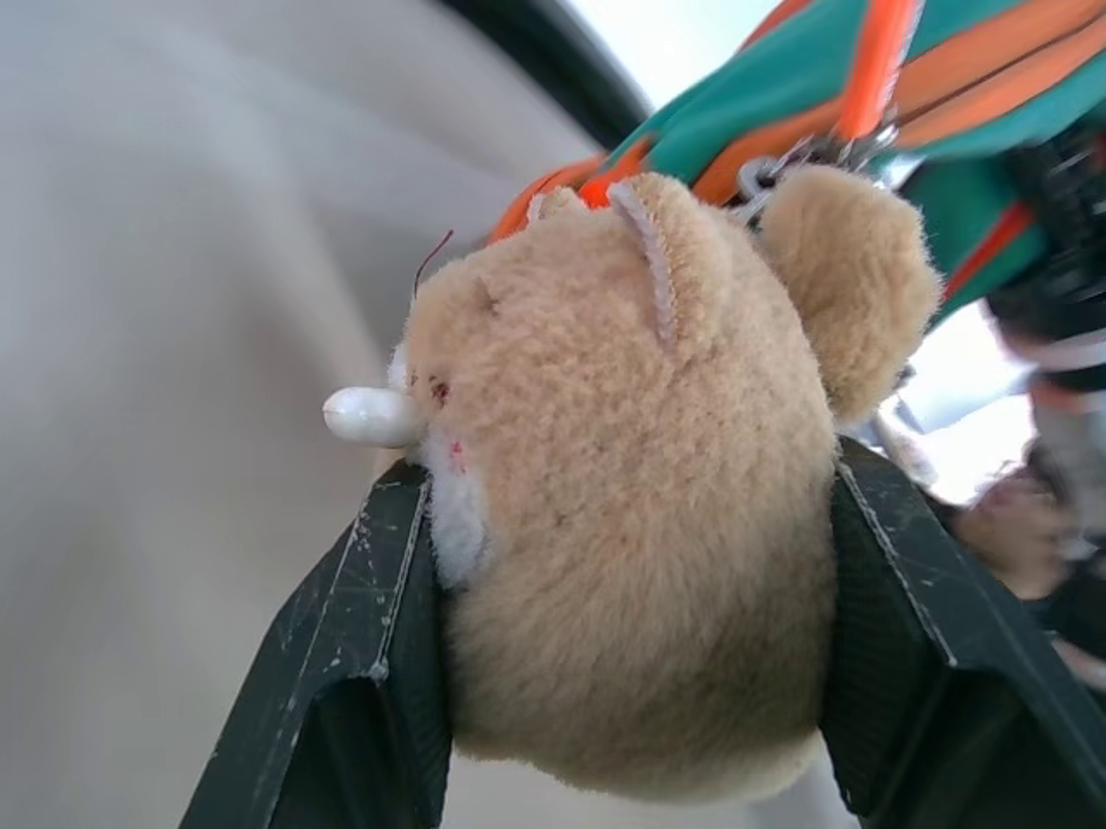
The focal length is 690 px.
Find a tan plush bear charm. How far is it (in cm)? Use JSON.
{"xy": [659, 503], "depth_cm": 7.0}
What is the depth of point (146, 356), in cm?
15.1
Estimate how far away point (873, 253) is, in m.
0.086
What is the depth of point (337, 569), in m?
0.068
